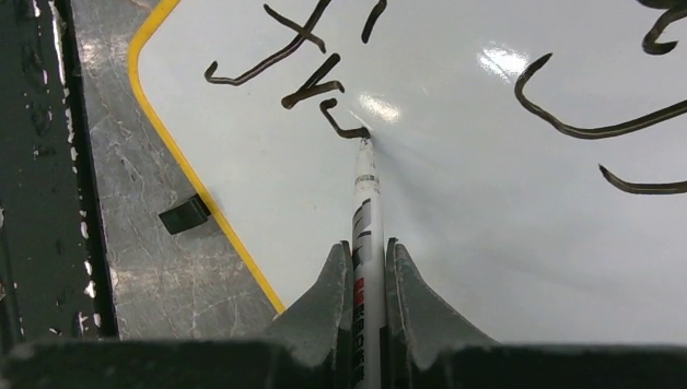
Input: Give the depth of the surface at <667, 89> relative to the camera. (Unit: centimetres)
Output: 12.9 cm
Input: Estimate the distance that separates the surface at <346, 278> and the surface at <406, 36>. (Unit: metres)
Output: 0.094 m
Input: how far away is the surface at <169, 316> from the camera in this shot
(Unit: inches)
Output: 10.8 in
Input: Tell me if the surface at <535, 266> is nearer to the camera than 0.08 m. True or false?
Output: false
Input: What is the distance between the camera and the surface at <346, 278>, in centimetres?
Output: 10.8 cm
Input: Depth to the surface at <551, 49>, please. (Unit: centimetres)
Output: 14.1 cm
